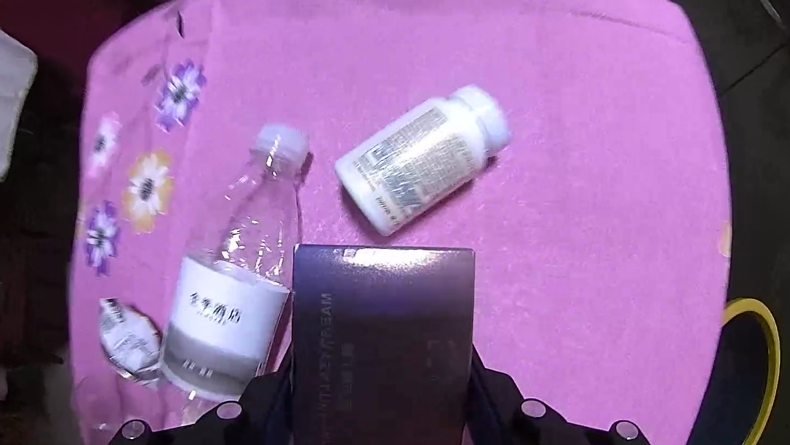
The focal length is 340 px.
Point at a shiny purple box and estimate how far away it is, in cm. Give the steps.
Location: (383, 321)
Edge pixels: (293, 363), (469, 368)
Span in pixels = sqrt((469 - 293)**2 + (368 - 363)**2) = 176 px
Actual span ~ 5.3 cm
Distance = focal length * actual span / span in pixels = 340 * 5.3 / 176 = 10.2 cm
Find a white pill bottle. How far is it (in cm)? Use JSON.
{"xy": [434, 149], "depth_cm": 14.7}
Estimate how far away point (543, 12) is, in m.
0.158
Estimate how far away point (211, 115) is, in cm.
21.6
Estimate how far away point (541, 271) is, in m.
0.168
